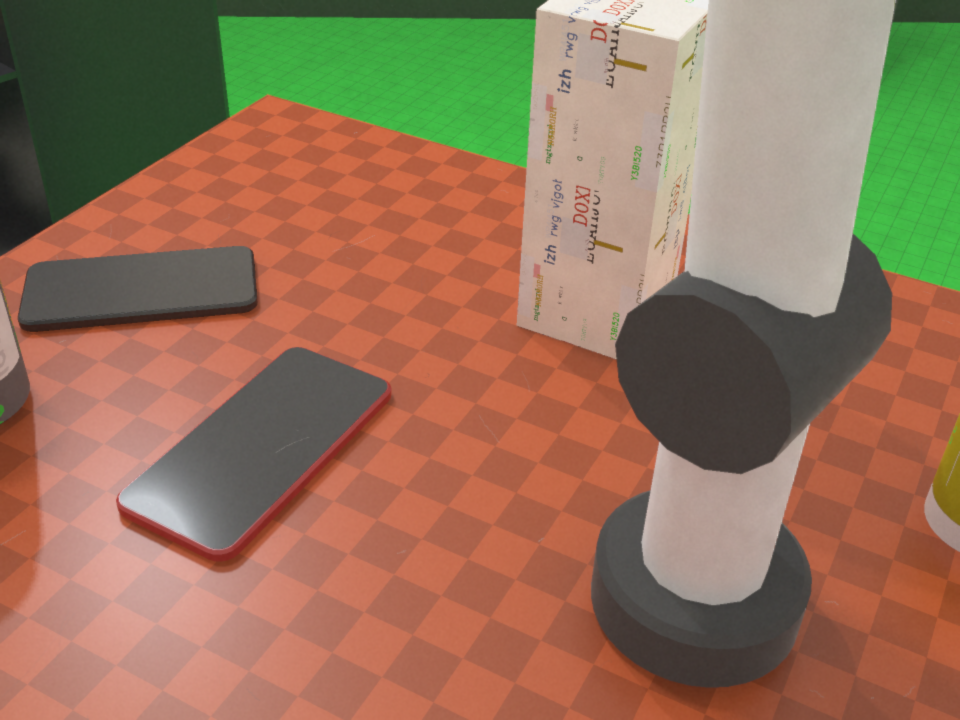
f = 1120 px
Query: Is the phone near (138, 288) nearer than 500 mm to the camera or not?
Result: nope
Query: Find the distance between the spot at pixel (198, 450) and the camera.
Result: Close to 588 mm.
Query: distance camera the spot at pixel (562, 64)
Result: It's 581 mm away.
